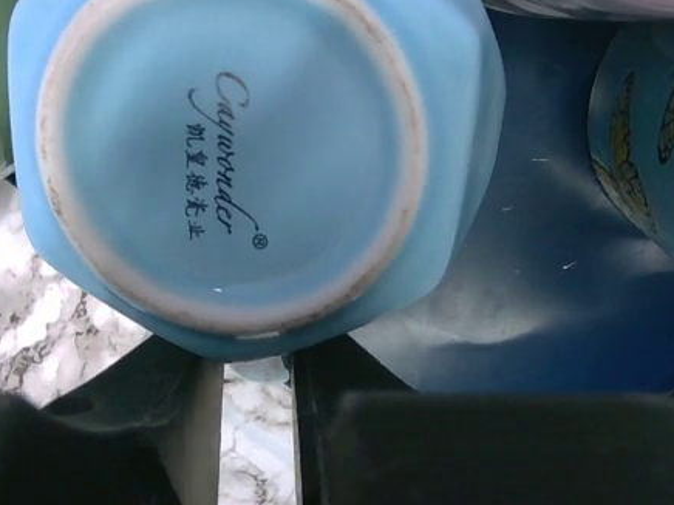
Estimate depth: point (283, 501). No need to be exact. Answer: 24 centimeters
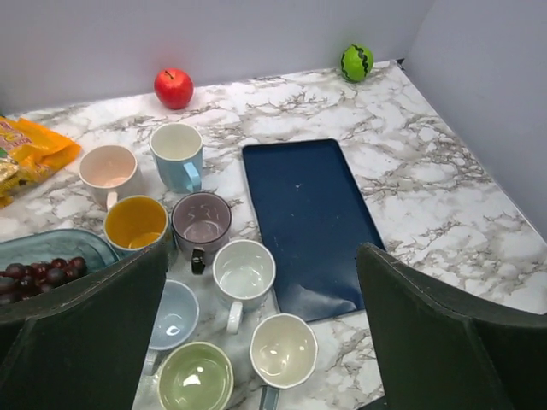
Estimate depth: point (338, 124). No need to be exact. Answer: 77 centimeters
